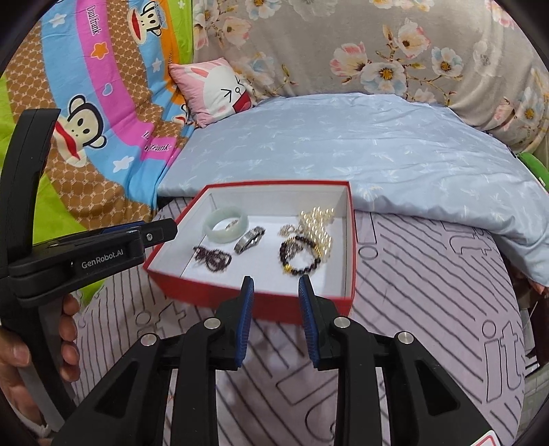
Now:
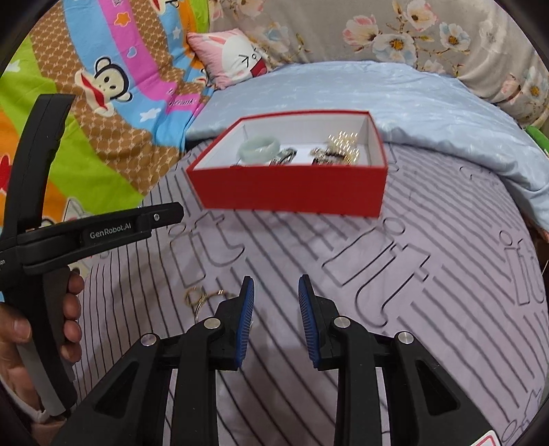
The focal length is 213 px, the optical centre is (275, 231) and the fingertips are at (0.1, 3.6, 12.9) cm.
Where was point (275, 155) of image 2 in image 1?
[242, 234]
